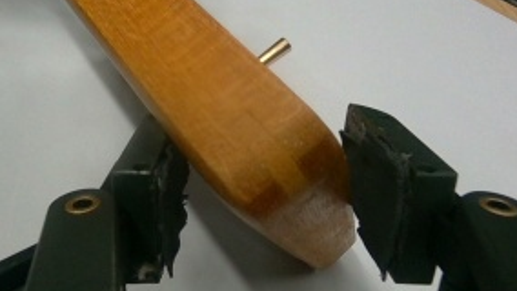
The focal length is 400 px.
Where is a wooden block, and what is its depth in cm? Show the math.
Position in the image: (195, 73)
Opposite edges: (145, 100), (219, 26)
Apparent size = √((219 - 145)² + (100 - 26)²) = 105 px
True size ≈ 2.6 cm
Depth = focal length × true size / apparent size = 400 × 2.6 / 105 = 9.9 cm
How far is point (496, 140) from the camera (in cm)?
23.4
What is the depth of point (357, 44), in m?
0.29
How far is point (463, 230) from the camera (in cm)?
6.3
